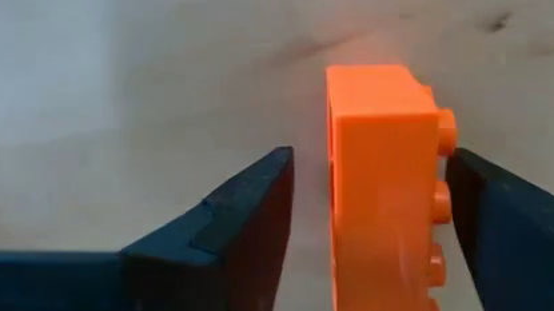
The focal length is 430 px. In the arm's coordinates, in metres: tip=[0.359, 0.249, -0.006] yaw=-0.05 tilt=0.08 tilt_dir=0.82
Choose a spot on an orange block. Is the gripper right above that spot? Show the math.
Orange block: pixel (383, 190)
Spot straight below the gripper: (378, 170)
Offset right in the image ≈ -0.002 m
Offset up in the image ≈ 0.009 m, ignoring height (the point only appears below the landing spot because of the viewpoint)
Image right, in the arm's axes = (cos(yaw), sin(yaw)) = (cos(-0.05), sin(-0.05)) = (0.999, -0.050)
Image up, in the arm's axes = (-sin(yaw), cos(yaw)) = (0.050, 0.999)
Move = offset right * image right + offset up * image up = -0.002 * (0.999, -0.050) + 0.009 * (0.050, 0.999) = (-0.002, 0.009) m
Goal = tip + move = (0.359, 0.249) + (-0.002, 0.009) = (0.357, 0.258) m
Distance to move = sqrt((-0.002)^2 + 0.009^2) = 0.009 m
Lined up (within 0.02 m)? 0.009 < 0.02, so yes
